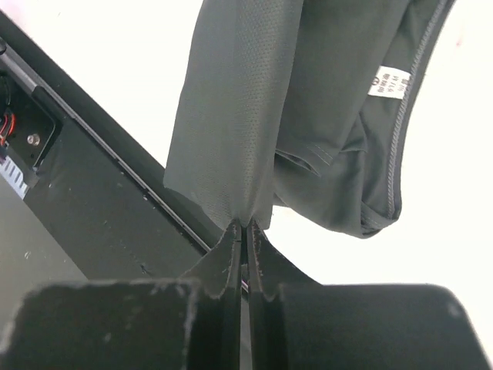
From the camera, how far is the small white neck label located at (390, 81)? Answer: The small white neck label located at (390, 81) sits about 23.8 cm away.
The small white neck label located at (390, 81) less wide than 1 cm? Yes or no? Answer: no
